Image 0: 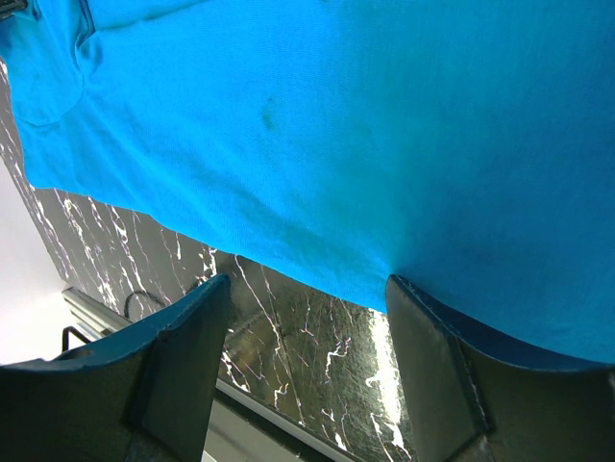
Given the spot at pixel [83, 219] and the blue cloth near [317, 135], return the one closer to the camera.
The blue cloth near [317, 135]
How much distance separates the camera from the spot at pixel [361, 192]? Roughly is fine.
About 147 millimetres
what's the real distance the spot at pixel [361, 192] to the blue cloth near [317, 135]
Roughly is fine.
About 29 millimetres
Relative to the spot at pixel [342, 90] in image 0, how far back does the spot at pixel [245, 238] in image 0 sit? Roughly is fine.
About 65 millimetres
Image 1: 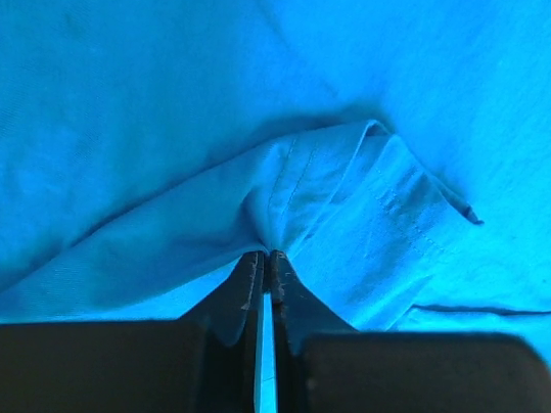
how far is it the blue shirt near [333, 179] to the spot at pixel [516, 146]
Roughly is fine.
About 85 millimetres
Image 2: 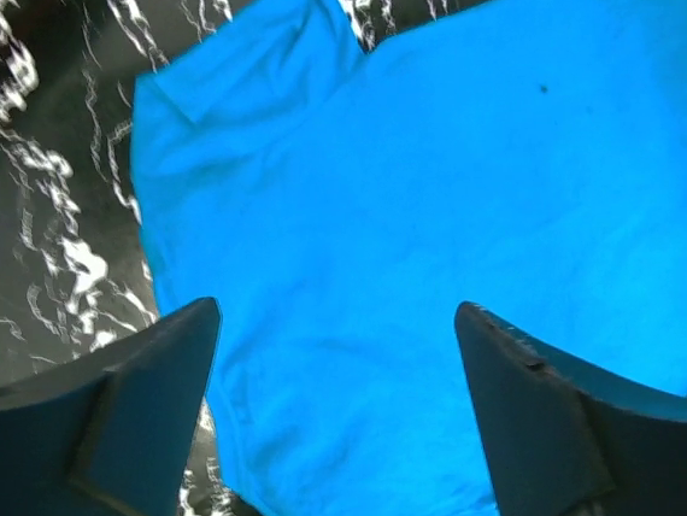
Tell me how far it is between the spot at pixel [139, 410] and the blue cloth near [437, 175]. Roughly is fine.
About 356 millimetres
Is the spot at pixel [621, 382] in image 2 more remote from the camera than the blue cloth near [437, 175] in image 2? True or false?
False
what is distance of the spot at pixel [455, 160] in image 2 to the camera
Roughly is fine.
About 410 millimetres
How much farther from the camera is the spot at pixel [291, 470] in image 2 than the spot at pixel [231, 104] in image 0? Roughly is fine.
234 millimetres
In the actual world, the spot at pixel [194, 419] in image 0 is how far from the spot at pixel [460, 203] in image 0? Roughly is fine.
About 103 millimetres
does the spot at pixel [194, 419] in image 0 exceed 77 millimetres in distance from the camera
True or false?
True
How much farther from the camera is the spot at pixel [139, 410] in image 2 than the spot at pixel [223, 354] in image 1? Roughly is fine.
48 millimetres
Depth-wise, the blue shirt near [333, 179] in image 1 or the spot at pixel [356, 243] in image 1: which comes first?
The blue shirt near [333, 179] in image 1
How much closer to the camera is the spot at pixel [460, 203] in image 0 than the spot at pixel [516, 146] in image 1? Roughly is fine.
44 millimetres
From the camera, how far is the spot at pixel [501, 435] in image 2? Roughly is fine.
About 107 millimetres
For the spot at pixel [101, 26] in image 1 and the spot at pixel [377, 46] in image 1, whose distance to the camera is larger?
The spot at pixel [377, 46] in image 1
